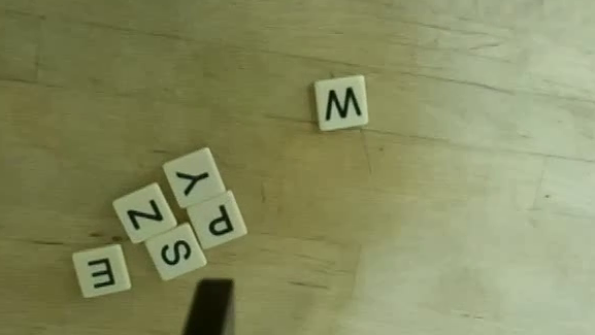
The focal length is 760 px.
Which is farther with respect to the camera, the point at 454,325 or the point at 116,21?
the point at 454,325

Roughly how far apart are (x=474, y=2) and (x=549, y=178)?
7.8cm

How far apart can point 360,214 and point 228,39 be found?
8.5 centimetres

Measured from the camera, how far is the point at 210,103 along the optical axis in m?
0.284

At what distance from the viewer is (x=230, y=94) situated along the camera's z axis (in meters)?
0.284

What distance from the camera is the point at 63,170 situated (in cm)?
28.2

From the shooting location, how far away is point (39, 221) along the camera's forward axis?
0.284 m

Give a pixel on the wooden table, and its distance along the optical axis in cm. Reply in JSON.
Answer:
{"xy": [553, 11], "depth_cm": 29.4}

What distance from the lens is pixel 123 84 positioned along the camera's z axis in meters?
0.278

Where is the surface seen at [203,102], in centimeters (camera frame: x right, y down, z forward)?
(-3.5, -2.4, 28.3)

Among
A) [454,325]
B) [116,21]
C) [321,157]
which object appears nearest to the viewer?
[116,21]

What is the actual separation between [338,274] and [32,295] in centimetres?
12.1

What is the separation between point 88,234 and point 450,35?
0.157 m

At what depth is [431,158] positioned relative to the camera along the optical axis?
0.986 ft

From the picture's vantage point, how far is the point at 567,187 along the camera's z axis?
12.26 inches

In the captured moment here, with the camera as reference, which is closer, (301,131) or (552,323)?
(301,131)

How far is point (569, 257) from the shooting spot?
12.55 inches

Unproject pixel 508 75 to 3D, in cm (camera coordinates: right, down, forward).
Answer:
(8.2, -3.5, 29.7)
